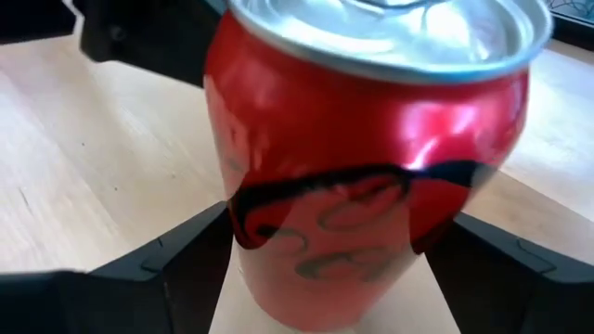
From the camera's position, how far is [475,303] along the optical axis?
0.078 metres

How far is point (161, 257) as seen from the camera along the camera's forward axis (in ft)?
0.215

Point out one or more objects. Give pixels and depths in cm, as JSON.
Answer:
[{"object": "can", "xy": [371, 158], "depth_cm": 6.0}]

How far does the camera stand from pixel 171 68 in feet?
0.350

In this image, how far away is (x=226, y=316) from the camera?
135 mm

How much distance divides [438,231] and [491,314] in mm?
23

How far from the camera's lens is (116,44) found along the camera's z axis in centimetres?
9.6

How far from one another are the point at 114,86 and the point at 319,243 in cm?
25.4

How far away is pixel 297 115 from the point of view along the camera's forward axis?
2.45 inches

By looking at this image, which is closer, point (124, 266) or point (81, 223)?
point (124, 266)

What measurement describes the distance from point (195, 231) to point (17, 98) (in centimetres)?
26.0

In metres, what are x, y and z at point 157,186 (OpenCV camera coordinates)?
(-0.085, 0.012, 0.184)

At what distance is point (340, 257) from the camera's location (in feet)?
0.263

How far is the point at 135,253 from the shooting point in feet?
0.221

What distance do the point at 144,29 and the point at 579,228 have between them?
0.245 metres

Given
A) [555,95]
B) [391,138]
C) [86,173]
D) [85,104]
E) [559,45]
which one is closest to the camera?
[391,138]

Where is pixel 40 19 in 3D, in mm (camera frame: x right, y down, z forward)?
(-78, -45, 91)

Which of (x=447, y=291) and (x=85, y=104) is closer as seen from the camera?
(x=447, y=291)
